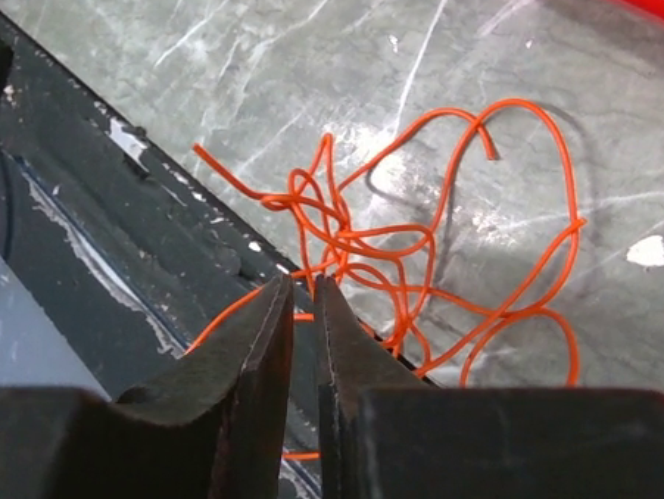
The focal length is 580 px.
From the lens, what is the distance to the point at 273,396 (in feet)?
0.374

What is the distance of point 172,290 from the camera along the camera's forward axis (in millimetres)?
261

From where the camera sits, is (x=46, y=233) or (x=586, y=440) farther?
(x=46, y=233)

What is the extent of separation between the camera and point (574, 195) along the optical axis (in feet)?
0.546

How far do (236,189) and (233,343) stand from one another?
0.147 meters

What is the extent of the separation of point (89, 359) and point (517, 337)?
21.6 centimetres

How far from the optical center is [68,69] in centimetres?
30.2

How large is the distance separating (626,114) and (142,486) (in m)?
0.155

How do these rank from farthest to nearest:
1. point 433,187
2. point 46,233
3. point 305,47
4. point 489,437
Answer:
point 46,233 > point 305,47 > point 433,187 > point 489,437

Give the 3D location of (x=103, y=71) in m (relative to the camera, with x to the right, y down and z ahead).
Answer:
(-0.115, -0.090, 0.284)

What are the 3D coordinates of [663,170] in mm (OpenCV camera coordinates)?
(89, -21, 154)

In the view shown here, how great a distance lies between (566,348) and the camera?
6.74 inches

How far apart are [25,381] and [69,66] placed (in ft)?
0.591

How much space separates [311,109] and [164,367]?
0.147 m

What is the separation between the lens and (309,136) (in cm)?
21.6

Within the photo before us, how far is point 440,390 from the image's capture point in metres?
0.035

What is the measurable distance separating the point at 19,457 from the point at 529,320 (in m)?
0.162

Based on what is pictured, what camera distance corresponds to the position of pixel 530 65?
0.559ft

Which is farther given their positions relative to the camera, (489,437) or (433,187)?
(433,187)

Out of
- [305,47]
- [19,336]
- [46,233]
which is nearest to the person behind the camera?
[305,47]

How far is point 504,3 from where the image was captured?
173 mm

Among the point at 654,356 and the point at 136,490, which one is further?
the point at 654,356

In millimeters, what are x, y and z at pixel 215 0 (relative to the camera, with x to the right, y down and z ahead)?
(-49, -106, 239)
